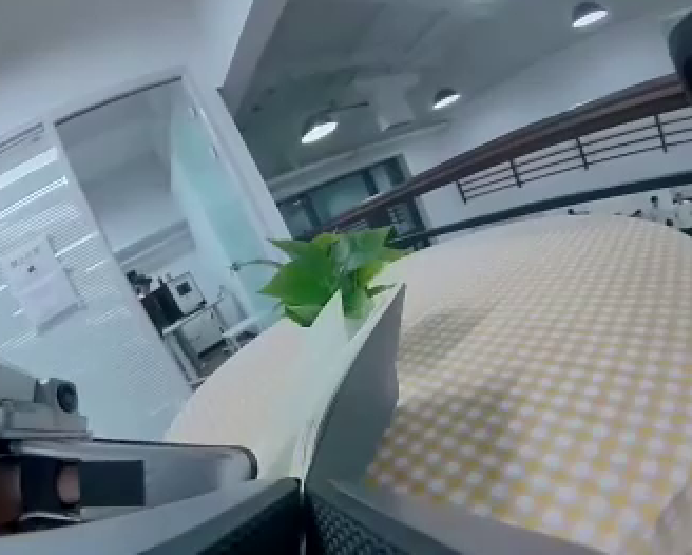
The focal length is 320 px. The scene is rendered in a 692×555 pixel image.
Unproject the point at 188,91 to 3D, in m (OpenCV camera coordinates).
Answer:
(-0.997, -1.271, 1.848)

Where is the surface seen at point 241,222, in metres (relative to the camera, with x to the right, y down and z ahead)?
(-0.739, -0.407, 2.206)

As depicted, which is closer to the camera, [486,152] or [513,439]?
[513,439]

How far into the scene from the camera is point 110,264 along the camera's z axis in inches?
60.56

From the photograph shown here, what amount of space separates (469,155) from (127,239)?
4.272 m

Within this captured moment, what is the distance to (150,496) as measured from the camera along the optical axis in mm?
95

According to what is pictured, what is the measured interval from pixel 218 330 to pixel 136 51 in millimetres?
3545

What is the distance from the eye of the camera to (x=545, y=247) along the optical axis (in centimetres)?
56.7

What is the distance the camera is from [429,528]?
2.57 inches

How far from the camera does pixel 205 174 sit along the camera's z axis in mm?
2284

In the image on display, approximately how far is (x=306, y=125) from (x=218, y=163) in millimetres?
2476

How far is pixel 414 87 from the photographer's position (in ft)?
17.039

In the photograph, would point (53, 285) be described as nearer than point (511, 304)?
No

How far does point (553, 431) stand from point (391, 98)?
18.500ft

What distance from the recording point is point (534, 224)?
0.741 meters

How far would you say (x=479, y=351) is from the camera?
35.5cm

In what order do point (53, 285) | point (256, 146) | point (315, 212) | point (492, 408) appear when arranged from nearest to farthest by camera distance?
point (492, 408) → point (53, 285) → point (256, 146) → point (315, 212)

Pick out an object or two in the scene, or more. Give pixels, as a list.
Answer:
- cover [366,389]
